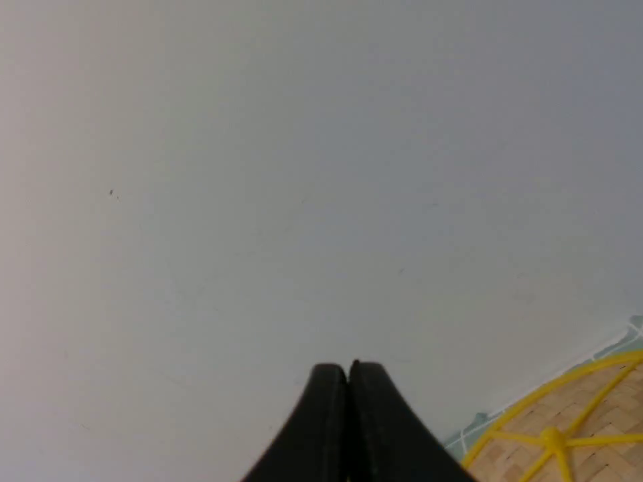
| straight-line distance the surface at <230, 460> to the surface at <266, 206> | 28.6 centimeters |
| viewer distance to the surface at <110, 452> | 67.5 centimeters |
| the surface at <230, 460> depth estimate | 65.5 centimeters |
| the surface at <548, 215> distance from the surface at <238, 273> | 29.3 centimeters |
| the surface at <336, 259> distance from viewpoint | 57.4 centimeters |
